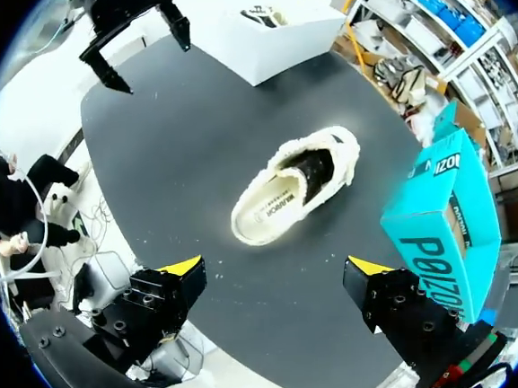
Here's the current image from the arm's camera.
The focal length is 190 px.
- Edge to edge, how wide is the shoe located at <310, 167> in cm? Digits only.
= 8.2
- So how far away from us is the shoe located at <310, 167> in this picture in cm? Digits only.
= 24.9
